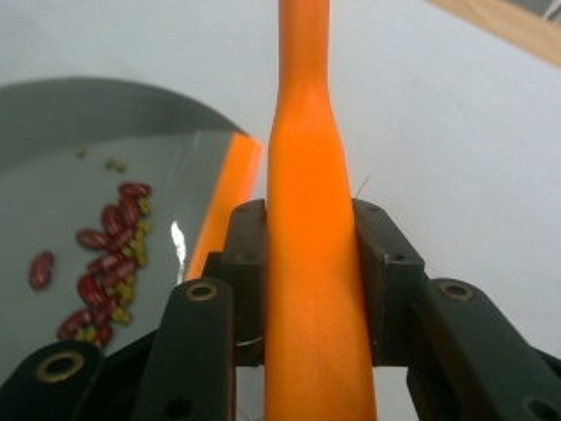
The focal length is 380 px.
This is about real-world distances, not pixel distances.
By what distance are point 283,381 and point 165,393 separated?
0.03m

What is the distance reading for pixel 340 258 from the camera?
86 millimetres

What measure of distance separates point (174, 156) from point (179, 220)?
4.0 cm

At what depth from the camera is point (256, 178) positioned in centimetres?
20.0

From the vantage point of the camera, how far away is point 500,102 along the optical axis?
0.24 m

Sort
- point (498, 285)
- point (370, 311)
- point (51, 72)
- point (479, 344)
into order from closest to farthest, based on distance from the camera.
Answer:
point (479, 344), point (370, 311), point (498, 285), point (51, 72)

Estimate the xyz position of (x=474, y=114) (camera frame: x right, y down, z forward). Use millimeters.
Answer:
(119, -59, 236)

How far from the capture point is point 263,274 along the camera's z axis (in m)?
0.08

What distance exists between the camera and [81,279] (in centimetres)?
16.3

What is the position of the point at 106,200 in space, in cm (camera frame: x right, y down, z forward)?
(-8.6, -0.5, 18.6)

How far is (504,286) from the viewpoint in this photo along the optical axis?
0.18 m

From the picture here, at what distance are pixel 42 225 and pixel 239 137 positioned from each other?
0.11 m

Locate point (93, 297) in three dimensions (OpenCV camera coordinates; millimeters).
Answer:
(-79, 37, 158)

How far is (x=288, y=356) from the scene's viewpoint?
74 mm

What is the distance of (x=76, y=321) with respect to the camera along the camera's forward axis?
0.500 ft

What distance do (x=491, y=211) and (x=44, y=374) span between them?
20.4 centimetres

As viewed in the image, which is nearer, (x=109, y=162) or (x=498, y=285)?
(x=498, y=285)

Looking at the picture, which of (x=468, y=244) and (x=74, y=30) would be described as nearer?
(x=468, y=244)

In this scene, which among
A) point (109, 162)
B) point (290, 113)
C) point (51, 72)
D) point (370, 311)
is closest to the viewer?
point (370, 311)

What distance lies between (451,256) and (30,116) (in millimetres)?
220

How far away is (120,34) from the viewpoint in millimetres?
257

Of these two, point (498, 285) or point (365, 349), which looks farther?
point (498, 285)

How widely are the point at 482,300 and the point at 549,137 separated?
212 mm
